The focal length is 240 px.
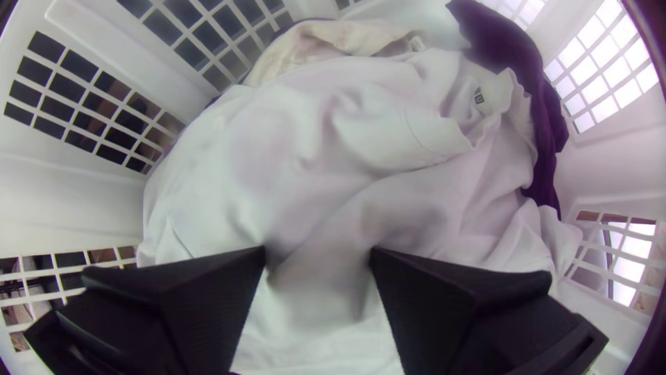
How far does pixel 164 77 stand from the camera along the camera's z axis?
6.21 inches

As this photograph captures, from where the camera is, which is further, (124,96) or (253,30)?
(253,30)

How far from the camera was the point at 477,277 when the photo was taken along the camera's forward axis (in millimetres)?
49

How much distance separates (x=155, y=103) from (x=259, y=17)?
0.12 m

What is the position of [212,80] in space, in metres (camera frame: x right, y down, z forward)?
(-0.097, -0.104, 0.193)

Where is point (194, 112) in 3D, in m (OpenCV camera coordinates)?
(-0.121, -0.079, 0.206)

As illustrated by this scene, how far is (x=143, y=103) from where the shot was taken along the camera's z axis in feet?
0.53

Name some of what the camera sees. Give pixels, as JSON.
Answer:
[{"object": "white garment", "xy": [298, 173]}]

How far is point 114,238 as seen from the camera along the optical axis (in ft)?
0.60

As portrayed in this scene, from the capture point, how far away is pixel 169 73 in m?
0.16

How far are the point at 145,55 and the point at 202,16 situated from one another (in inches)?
2.16

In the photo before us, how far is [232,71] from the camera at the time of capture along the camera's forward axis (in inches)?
7.76

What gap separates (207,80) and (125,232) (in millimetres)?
183

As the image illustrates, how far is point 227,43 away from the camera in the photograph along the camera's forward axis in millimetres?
170

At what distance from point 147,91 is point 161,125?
0.04 metres

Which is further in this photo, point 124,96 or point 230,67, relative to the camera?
point 230,67

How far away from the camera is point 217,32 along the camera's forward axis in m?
0.16
